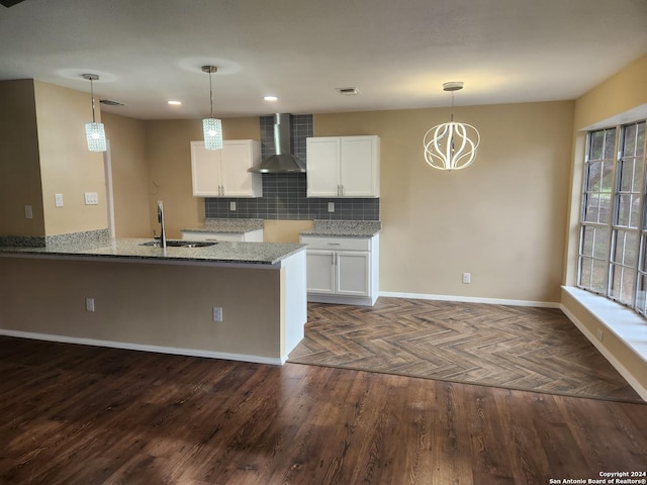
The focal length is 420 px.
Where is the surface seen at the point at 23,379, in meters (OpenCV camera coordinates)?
(-2.21, 1.01, 3.10)

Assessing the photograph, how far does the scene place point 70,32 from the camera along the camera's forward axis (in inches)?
100

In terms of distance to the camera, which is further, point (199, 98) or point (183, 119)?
point (183, 119)

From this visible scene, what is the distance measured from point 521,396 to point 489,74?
252 centimetres

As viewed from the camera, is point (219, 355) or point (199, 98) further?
point (199, 98)

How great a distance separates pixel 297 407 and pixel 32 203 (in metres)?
3.04

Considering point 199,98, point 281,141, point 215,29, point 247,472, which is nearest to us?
point 247,472

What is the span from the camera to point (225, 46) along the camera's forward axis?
2.79m

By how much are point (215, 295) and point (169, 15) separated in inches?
79.4

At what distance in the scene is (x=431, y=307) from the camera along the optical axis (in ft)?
16.2

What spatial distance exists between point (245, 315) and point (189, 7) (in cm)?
217

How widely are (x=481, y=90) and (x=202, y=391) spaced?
365cm

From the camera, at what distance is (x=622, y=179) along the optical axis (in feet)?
12.5

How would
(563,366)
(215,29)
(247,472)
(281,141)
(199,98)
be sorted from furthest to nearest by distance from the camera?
(281,141) > (199,98) > (563,366) > (215,29) > (247,472)

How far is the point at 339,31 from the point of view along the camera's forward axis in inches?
99.4

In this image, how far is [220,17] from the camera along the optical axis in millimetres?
2316

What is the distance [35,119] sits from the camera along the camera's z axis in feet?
12.1

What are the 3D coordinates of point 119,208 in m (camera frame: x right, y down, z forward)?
(-2.68, -0.44, 5.53)

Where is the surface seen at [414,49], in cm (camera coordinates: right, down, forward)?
(62, -131, 284)

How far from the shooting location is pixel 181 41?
2701mm

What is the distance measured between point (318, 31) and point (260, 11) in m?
0.42

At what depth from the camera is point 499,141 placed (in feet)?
15.9

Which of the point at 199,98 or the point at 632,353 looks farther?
the point at 199,98
